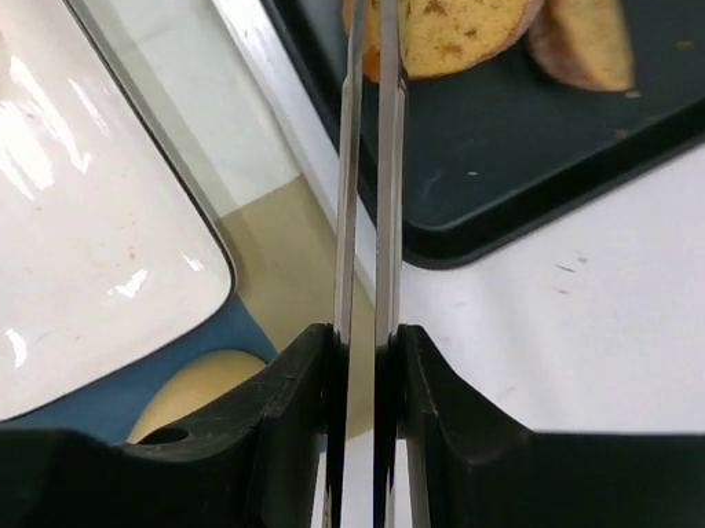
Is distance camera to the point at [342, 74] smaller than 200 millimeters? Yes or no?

No.

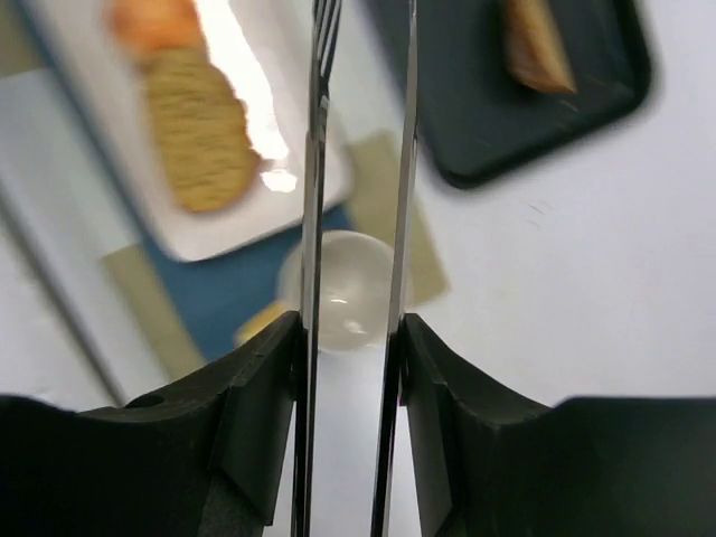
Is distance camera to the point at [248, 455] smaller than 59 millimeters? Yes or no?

No.

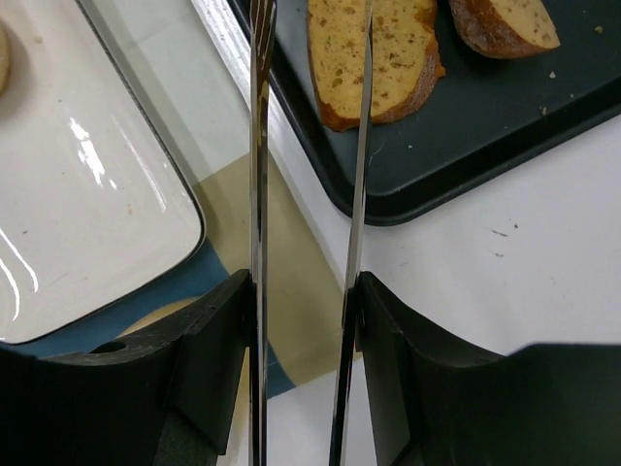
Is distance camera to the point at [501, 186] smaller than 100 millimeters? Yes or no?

No.

